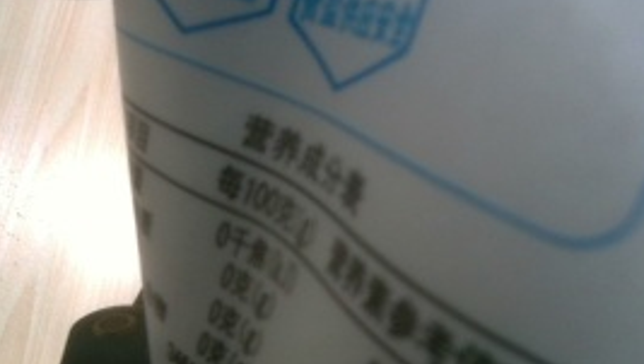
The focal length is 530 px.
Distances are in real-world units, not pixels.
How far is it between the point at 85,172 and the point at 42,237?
0.126 feet

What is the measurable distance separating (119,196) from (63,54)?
0.085m

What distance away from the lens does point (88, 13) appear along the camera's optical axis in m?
0.219

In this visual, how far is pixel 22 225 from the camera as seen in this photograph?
0.193m

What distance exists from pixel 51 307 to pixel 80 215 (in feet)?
0.138

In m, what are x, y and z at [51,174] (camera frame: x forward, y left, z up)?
(0.208, 0.110, 0.003)

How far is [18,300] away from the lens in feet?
0.639

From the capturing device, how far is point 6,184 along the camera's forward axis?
7.11 inches

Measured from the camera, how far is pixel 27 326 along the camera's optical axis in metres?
0.203

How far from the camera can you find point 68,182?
0.722ft

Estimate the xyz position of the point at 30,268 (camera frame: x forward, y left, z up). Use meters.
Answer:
(0.201, 0.116, -0.034)

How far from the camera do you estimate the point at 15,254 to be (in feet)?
0.626

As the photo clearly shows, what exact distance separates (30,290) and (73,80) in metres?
0.088

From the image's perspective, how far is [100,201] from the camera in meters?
0.248

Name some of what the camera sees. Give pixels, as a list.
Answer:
- bag (507, 210)
